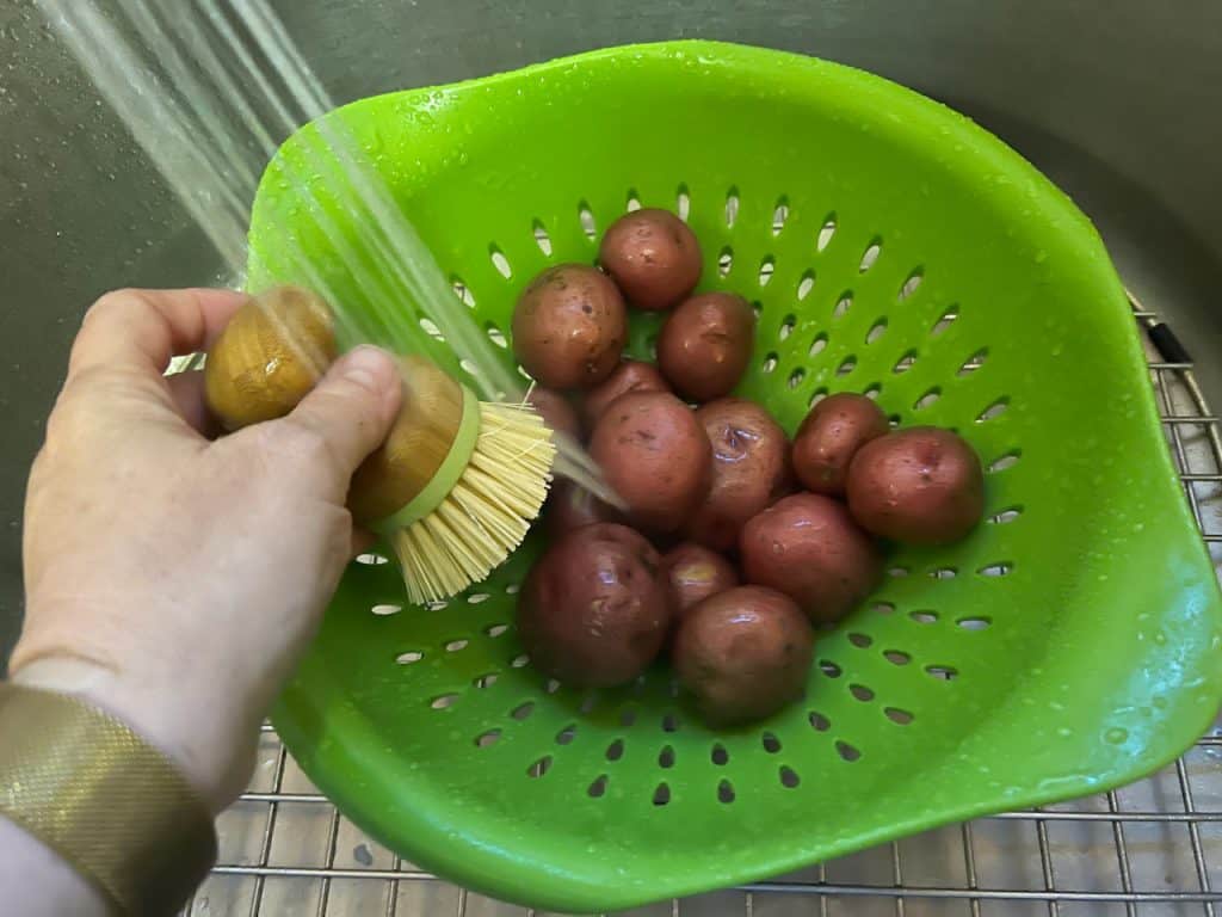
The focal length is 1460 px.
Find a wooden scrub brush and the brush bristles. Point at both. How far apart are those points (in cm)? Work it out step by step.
Wooden scrub brush: pixel (424, 456), depth: about 36.9 cm
Brush bristles: pixel (481, 505), depth: about 38.3 cm
Gap in the image plane: about 1.8 cm
Depth gap = 38.3 - 36.9 = 1.4 cm
Total distance = sqrt(gap in the image plane^2 + depth gap^2) = sqrt(1.8^2 + 1.4^2) = 2.3 cm
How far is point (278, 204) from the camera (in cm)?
42.1
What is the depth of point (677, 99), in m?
0.45
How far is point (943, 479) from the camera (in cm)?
40.8
